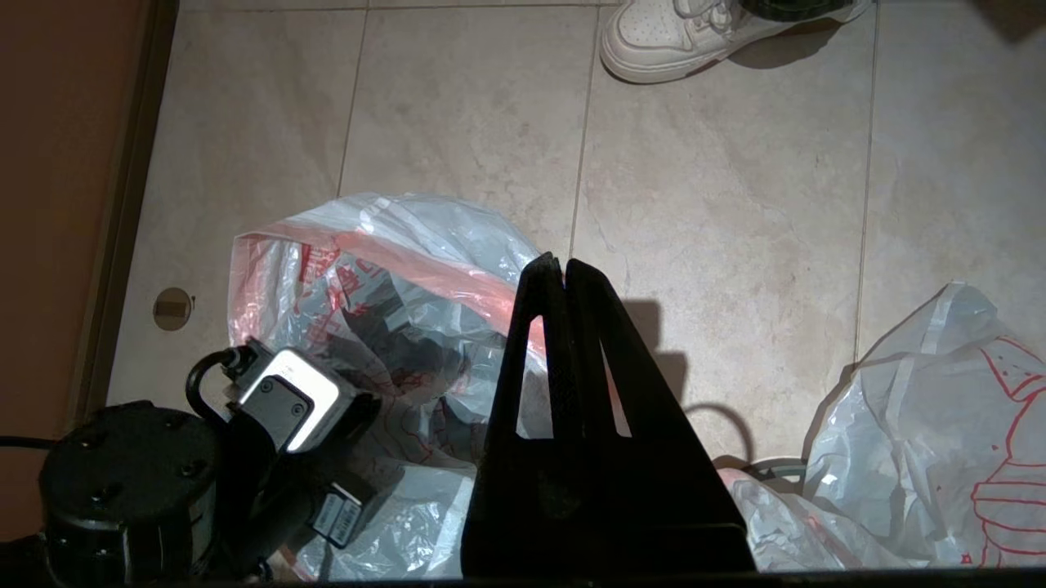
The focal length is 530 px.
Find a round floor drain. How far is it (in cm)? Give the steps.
Position in the image: (172, 307)
Opposite edges: (165, 330), (179, 288)
Span in pixels = sqrt((179 - 165)^2 + (330 - 288)^2) = 44 px
Real span ≈ 6.0 cm
Depth = focal length * real span / span in pixels = 530 * 6.0 / 44 = 72.3 cm
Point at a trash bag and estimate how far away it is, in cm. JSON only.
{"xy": [924, 488], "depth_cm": 41.3}
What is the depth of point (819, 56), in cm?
55.7
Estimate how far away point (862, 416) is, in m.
0.49
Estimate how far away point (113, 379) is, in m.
0.72
